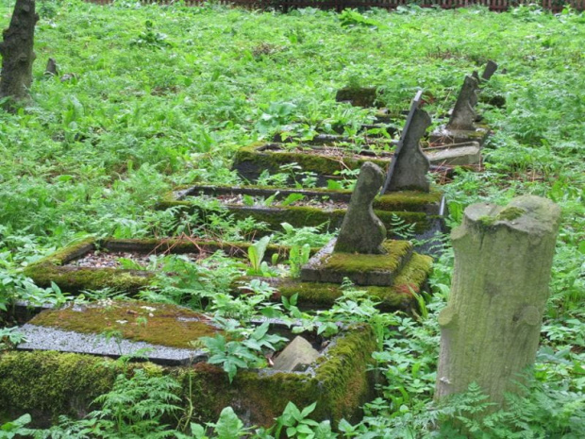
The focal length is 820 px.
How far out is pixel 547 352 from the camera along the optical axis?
4.33 m

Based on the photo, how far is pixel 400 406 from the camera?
158 inches

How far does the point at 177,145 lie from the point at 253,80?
4290 mm

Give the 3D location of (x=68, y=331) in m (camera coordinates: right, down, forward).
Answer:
(-1.21, 0.61, 4.46)

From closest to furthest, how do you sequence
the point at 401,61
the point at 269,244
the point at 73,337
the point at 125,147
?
the point at 73,337 < the point at 269,244 < the point at 125,147 < the point at 401,61

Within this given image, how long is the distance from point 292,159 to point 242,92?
515 cm

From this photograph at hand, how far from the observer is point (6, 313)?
16.1 feet

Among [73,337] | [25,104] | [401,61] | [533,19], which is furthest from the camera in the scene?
[533,19]

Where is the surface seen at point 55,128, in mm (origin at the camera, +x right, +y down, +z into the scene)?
(-3133, -1196, 10867)

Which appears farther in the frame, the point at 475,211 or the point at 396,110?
the point at 396,110

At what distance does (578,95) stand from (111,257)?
6.75 meters

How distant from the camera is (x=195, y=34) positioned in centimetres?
1881

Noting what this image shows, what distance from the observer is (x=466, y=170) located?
28.1 feet

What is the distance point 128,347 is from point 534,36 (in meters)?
15.2

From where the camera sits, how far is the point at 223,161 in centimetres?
935

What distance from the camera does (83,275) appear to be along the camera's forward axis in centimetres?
556

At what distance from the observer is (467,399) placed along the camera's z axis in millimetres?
3316

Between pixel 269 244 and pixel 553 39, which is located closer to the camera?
pixel 269 244

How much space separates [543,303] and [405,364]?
1.11 m

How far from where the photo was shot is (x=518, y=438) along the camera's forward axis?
10.6ft

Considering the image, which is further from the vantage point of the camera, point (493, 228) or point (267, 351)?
point (267, 351)

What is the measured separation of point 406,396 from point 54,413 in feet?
5.72

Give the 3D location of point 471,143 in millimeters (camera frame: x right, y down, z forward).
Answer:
(2002, -856, 9219)
